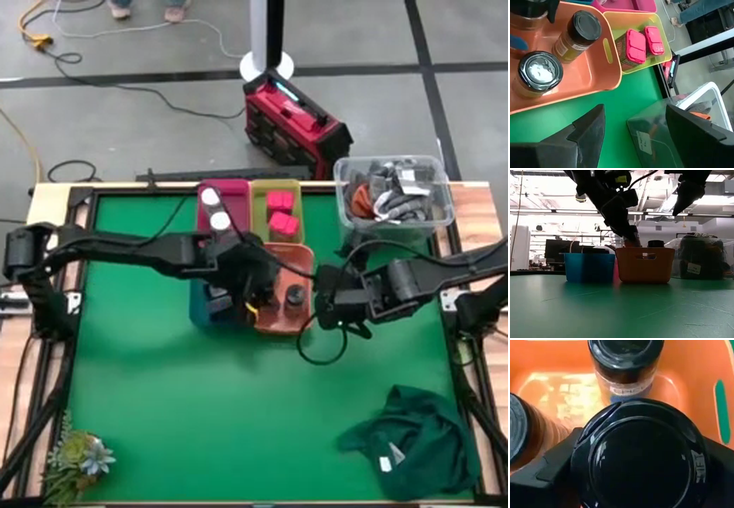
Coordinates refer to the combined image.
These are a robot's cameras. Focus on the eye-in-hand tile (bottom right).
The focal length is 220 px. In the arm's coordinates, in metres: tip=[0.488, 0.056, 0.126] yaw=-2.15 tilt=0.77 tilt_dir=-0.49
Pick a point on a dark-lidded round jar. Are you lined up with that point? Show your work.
Dark-lidded round jar: at (638, 468)
Spot straight below the gripper: (632, 439)
Offset right in the picture ~ 0.001 m
Offset up in the picture ~ -0.018 m
Picture right, in the arm's axes = (cos(yaw), sin(yaw)) = (cos(-2.15), sin(-2.15)) = (-0.547, -0.837)
Picture up, in the arm's axes = (-sin(yaw), cos(yaw)) = (0.837, -0.547)
Move = offset right * picture right + offset up * picture up = 0.001 * (-0.547, -0.837) + (-0.018) * (0.837, -0.547) = (-0.016, 0.009) m
Target = tip + move = (0.488, 0.056) + (-0.016, 0.009) = (0.472, 0.065) m
Distance to move = sqrt((-0.016)**2 + 0.009**2) = 0.018 m
Lined up (within 0.02 m)? 0.018 < 0.02, so yes
